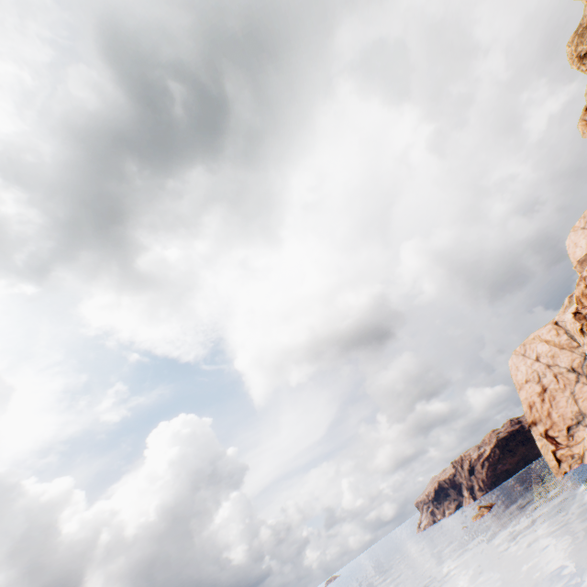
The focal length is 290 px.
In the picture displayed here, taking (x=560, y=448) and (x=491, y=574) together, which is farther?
(x=560, y=448)

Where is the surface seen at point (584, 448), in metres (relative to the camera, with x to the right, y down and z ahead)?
(65.42, 34.72, 65.94)

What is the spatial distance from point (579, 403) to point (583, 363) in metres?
9.95

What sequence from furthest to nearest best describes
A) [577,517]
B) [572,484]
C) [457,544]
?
[457,544] → [572,484] → [577,517]

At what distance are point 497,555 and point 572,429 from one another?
4591 cm

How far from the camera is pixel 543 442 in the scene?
76688 millimetres

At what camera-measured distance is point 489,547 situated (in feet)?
184

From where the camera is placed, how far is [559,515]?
47219mm

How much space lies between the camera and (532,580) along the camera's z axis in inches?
1348

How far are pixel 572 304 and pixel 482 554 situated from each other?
6108 cm

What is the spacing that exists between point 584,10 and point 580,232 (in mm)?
73360

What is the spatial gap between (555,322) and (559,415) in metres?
24.7

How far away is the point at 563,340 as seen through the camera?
77.5 metres

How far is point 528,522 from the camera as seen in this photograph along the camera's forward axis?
177 ft

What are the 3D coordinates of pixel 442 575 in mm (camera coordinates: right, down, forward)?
(30120, 56996, 59312)

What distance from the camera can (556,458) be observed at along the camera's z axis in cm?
7094

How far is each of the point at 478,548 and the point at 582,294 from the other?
56146 millimetres

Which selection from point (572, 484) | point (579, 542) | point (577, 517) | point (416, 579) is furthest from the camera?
point (416, 579)

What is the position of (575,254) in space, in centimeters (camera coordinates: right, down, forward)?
(7663, -1059, 7975)

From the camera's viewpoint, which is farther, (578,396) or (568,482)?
(578,396)

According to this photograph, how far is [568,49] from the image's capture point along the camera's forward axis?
2823cm

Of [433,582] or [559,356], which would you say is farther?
[559,356]

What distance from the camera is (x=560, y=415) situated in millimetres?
77500
